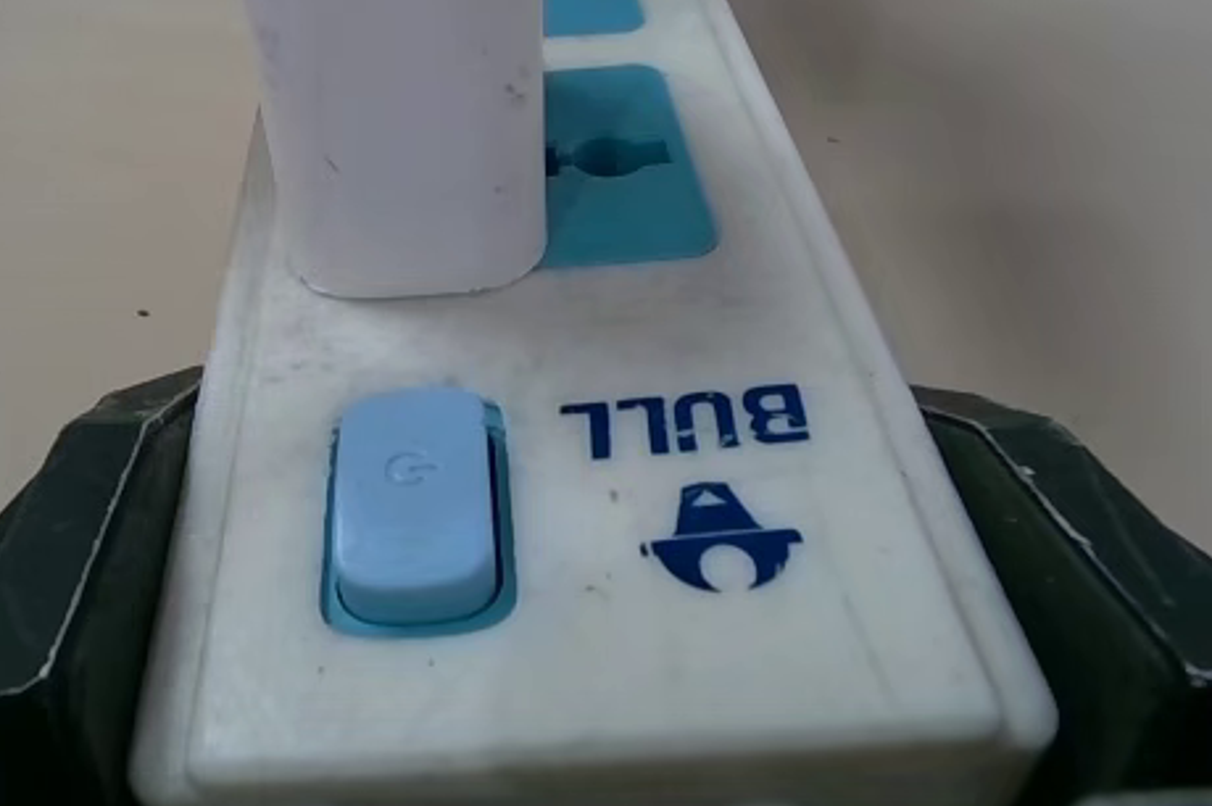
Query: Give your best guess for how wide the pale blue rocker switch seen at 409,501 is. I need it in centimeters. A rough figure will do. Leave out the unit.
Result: 1
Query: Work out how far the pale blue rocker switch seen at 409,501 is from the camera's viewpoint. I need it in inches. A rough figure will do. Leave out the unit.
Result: 3
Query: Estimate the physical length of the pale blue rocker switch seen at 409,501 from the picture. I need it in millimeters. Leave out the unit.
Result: 16
